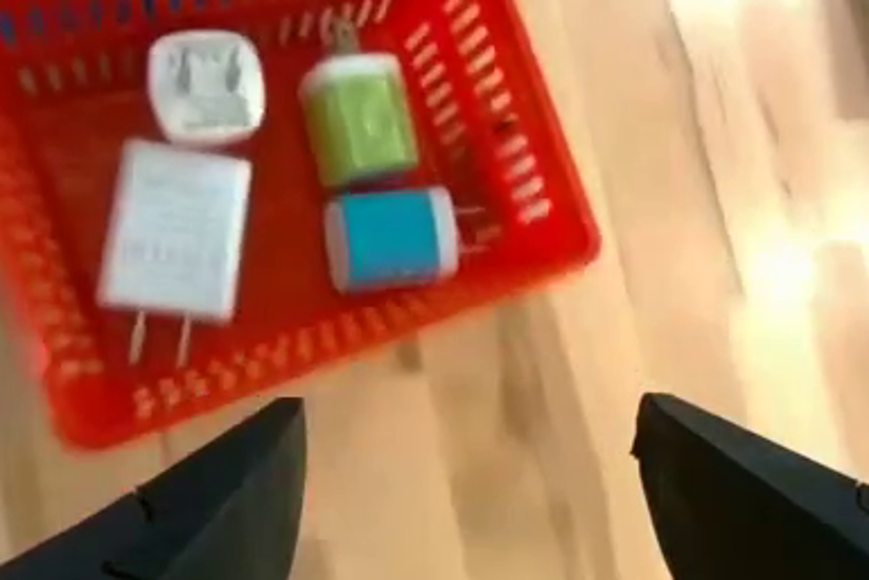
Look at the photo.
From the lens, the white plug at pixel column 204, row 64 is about 203 millimeters away.
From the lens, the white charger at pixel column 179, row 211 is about 206 millimeters away.
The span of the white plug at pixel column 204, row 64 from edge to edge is 31 millimeters.
